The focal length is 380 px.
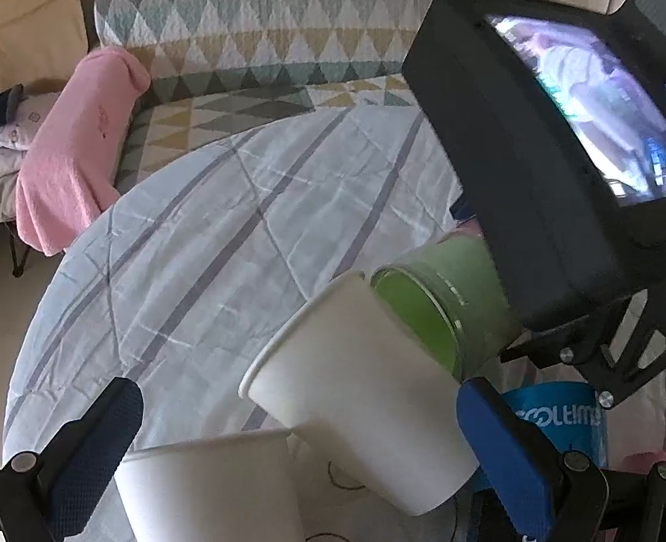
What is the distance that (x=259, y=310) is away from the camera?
201 millimetres

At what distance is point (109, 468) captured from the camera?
76mm

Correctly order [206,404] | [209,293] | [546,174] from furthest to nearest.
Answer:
[209,293] > [206,404] > [546,174]

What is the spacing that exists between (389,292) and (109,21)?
114.4 centimetres

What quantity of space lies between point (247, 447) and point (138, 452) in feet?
0.114

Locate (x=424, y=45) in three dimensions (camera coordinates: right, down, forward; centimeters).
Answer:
(2.4, -5.5, 7.9)

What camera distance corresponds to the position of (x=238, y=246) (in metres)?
0.226

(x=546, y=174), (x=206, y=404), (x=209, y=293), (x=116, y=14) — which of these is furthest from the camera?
(x=116, y=14)

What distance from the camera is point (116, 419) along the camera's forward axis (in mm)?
83

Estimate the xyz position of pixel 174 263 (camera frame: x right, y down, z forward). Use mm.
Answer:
(-95, -5, 215)

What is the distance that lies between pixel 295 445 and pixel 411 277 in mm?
91

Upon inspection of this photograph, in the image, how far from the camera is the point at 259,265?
21.9 cm

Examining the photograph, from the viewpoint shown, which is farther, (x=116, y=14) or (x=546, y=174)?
(x=116, y=14)

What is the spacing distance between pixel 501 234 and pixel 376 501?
137 mm

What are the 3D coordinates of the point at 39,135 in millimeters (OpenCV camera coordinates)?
(-572, -271, 548)

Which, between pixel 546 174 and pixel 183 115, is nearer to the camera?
pixel 546 174

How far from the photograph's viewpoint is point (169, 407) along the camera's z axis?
16.4cm

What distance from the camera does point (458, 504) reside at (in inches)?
5.79

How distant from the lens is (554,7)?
73 mm

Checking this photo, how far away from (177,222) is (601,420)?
0.852 feet

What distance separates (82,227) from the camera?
62.1 cm

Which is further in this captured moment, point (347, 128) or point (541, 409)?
point (347, 128)

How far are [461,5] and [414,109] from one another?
0.928 ft
